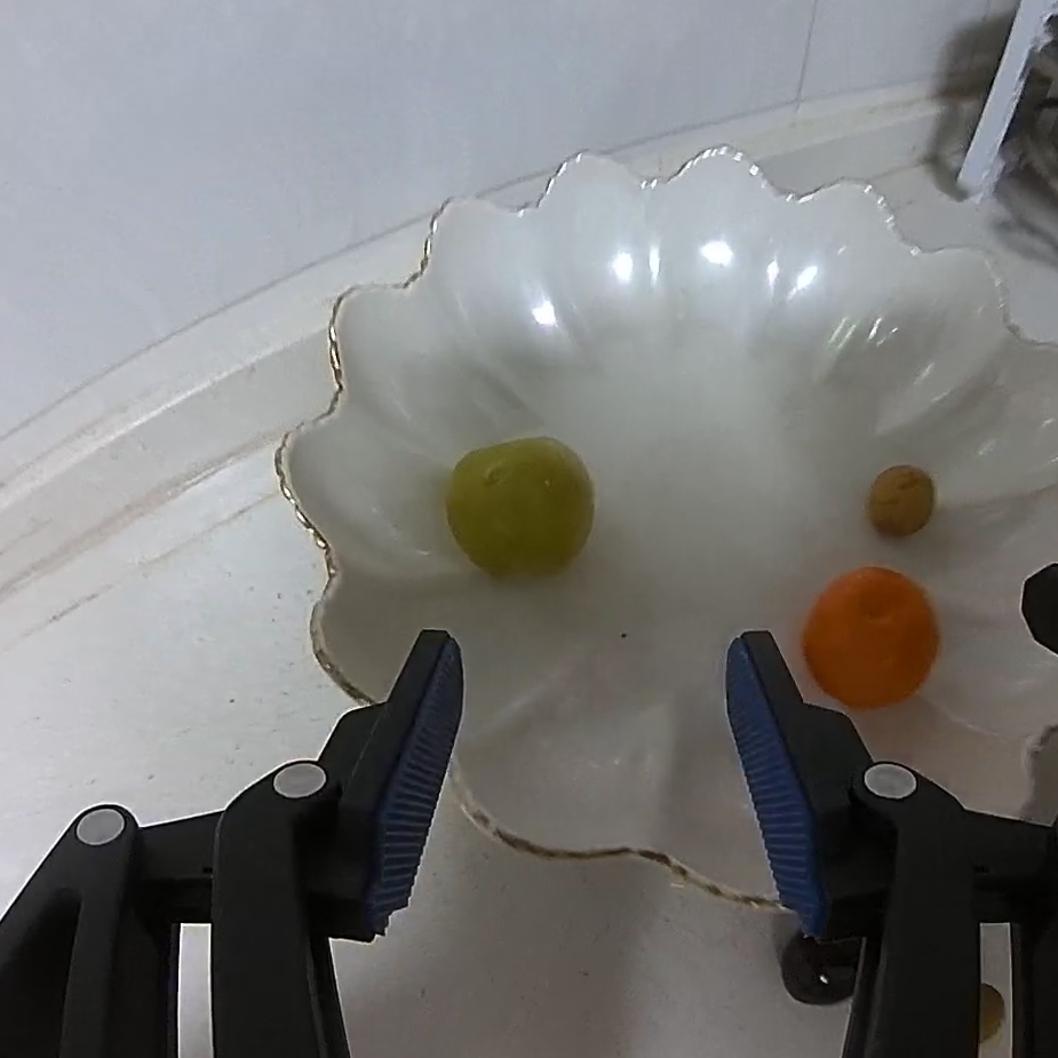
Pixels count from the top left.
The real width of the green fruit is roughly 5 cm.
Comparing the green fruit and the white scalloped bowl, the smaller distance from the camera belongs to the green fruit.
